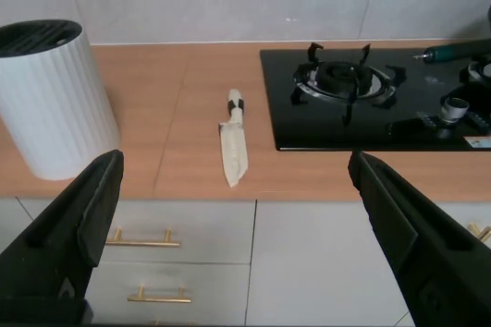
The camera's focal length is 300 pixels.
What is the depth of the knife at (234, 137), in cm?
51.6
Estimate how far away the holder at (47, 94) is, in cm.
39.8
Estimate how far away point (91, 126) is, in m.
0.46
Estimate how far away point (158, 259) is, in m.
0.64
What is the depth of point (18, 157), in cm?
52.3
